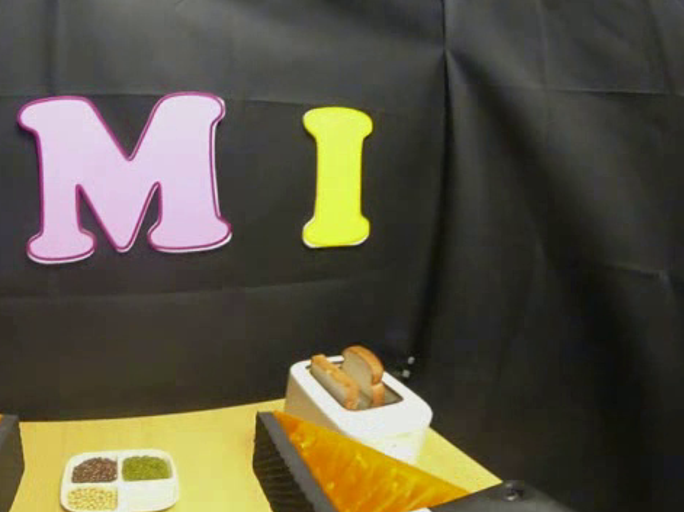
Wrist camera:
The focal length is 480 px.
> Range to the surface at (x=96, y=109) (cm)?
Close to 58.5 cm.
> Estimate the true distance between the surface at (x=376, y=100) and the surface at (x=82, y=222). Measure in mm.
Roughly 554 mm.
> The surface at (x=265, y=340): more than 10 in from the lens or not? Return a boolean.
true
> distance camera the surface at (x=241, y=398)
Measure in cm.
The surface at (x=241, y=398) sits about 83.5 cm away.
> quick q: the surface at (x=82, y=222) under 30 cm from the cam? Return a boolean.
false
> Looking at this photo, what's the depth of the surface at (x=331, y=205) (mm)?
Around 822 mm.
